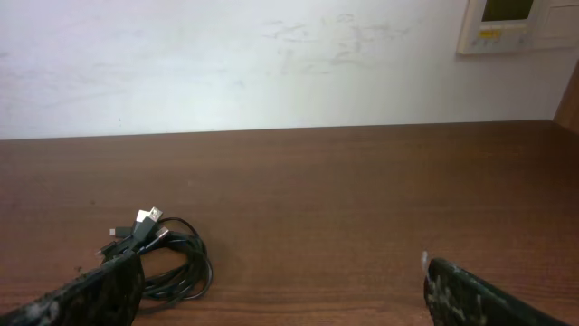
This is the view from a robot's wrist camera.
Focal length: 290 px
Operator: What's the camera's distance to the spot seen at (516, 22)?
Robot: around 532 mm
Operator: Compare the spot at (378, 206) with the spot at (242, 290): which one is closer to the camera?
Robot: the spot at (242, 290)
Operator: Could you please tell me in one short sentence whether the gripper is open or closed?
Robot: The gripper is open.
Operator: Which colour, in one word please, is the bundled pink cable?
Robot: Black.
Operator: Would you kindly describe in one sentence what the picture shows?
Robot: A coiled dark cable with USB-type connectors lies on a brown wooden surface in front of a scuffed white wall, with a white device with a dark screen at the upper right and two dark gripper fingers at the lower edges.
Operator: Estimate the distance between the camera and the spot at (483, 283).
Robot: around 73 mm
